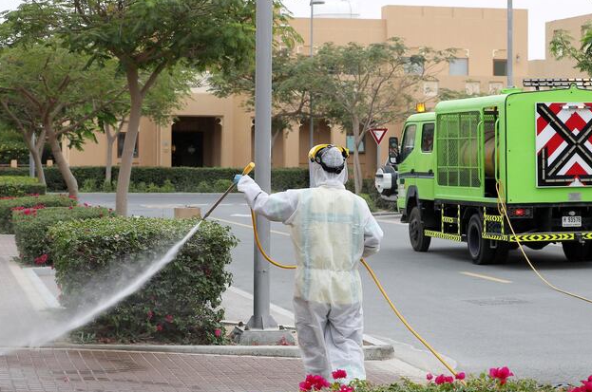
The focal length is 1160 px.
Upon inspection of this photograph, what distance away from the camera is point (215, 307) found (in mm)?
10893

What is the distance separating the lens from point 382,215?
38488mm

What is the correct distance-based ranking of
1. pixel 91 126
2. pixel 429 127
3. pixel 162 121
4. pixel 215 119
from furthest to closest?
pixel 215 119 > pixel 162 121 > pixel 91 126 > pixel 429 127

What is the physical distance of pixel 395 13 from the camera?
198 ft

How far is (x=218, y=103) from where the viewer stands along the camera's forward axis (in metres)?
61.1

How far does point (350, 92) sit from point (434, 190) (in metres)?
25.3

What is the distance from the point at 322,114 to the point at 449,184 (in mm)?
33065

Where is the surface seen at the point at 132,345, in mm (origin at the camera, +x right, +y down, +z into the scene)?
(-1475, 1355, 10429)

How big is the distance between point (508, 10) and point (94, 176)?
3327 cm

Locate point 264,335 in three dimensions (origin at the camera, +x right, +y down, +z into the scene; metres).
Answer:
(-0.30, 1.33, 11.02)

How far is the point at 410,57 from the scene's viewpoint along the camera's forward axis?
4649 centimetres

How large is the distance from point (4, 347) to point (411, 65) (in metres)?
38.3

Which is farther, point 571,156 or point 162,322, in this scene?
point 571,156

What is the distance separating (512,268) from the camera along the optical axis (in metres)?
19.4

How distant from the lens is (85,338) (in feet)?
35.0

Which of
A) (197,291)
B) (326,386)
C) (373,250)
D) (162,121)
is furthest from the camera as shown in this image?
(162,121)

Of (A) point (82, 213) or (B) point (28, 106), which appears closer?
(A) point (82, 213)

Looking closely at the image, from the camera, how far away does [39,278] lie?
16786 millimetres

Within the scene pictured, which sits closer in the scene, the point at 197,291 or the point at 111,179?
the point at 197,291

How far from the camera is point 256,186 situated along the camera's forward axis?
7.07 m

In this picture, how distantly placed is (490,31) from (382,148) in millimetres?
8682

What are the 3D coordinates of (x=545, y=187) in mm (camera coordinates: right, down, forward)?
(4126, -142, 19027)

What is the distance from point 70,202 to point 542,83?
932 centimetres
